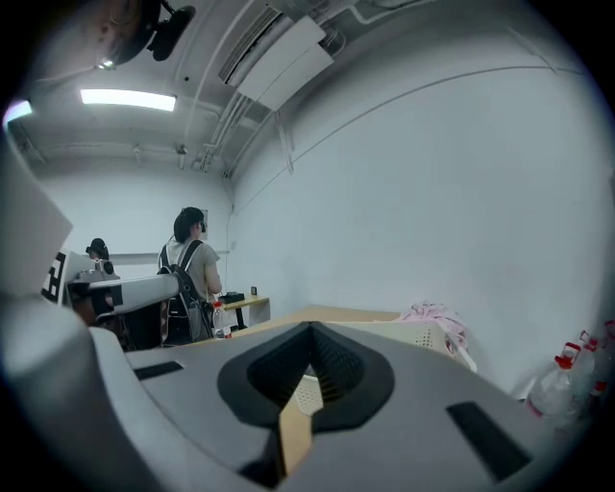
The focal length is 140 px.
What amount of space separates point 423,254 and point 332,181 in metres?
0.834

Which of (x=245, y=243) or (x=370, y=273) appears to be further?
(x=245, y=243)

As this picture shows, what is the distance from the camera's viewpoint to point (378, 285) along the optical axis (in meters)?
0.869

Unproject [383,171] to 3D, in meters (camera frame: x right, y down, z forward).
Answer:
(0.480, -0.489, 0.822)

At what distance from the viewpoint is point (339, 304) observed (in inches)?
41.83

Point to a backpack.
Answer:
(188, 279)

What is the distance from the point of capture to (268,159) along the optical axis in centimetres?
176.4

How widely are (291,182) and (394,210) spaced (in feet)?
3.479

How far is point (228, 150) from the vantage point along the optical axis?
2.108m

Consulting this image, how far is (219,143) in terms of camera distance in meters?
1.842

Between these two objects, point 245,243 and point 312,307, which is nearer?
point 312,307

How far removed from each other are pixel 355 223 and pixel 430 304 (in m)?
0.673

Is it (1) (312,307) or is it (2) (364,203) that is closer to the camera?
(2) (364,203)

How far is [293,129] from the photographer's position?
4.877ft

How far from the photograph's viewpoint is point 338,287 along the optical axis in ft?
3.516

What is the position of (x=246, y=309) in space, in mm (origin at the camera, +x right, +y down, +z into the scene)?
(-1140, 1139, 2375)

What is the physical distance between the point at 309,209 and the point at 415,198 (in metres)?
0.829

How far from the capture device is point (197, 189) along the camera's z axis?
2221mm
